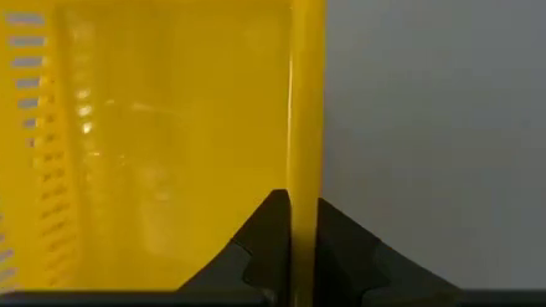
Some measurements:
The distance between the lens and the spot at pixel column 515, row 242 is 23.6 cm.
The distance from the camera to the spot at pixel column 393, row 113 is 23.9 cm.
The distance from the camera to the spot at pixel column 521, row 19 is 23.3 cm.
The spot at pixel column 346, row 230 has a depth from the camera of 8.0 cm.
